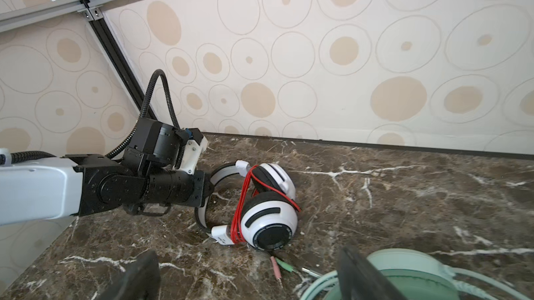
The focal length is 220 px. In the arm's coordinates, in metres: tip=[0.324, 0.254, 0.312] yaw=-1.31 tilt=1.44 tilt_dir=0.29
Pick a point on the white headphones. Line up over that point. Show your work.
White headphones: pixel (266, 215)
Spot straight below the gripper: below the picture
Offset right in the picture ≈ -0.018 m
Offset up in the picture ≈ 0.164 m
Picture right, in the arm's axes = (cos(yaw), sin(yaw)) = (cos(-1.31), sin(-1.31)) = (0.258, -0.966)
Picture up, in the arm's axes = (-sin(yaw), cos(yaw)) = (0.966, 0.258)
Move = offset right * picture right + offset up * picture up = -0.018 * (0.258, -0.966) + 0.164 * (0.966, 0.258) = (0.154, 0.060) m
Target = tip + move = (0.324, 0.254) + (0.154, 0.060) = (0.478, 0.314) m
Distance to move = sqrt(0.154^2 + 0.060^2) = 0.165 m
Lined up before moving (within 0.02 m)? 0.165 >= 0.02, so no
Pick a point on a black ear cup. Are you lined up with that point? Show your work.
Black ear cup: pixel (262, 175)
Spot straight below the gripper: below the picture
Offset right in the picture ≈ -0.021 m
Offset up in the picture ≈ 0.251 m
Picture right, in the arm's axes = (cos(yaw), sin(yaw)) = (cos(-1.31), sin(-1.31)) = (0.258, -0.966)
Picture up, in the arm's axes = (-sin(yaw), cos(yaw)) = (0.966, 0.258)
Move = offset right * picture right + offset up * picture up = -0.021 * (0.258, -0.966) + 0.251 * (0.966, 0.258) = (0.237, 0.085) m
Target = tip + move = (0.324, 0.254) + (0.237, 0.085) = (0.561, 0.339) m
Distance to move = sqrt(0.237^2 + 0.085^2) = 0.252 m
Lined up (within 0.02 m)? 0.252 >= 0.02, so no
